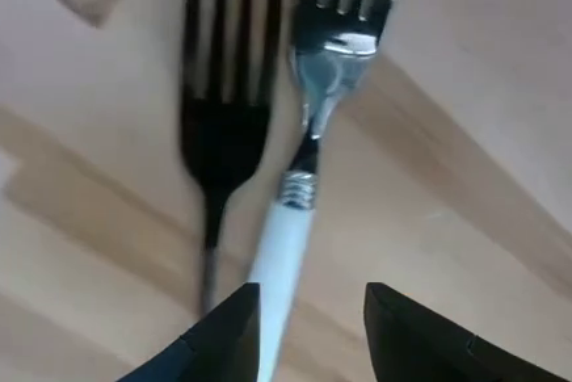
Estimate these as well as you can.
L/R offset to the black fork at (215, 124) from the tips?
(1) right by 1.2 inches (2) left by 1.2 inches

(2)

1.9 inches forward along the gripper axis — would that still leave it short of the black fork at (215, 124)?
(1) Yes (2) No

(2)

In this camera frame, is the black fork at (215, 124) above or below where the gripper is pointing, i.e. should it move up or down?
(1) up (2) down

(1)

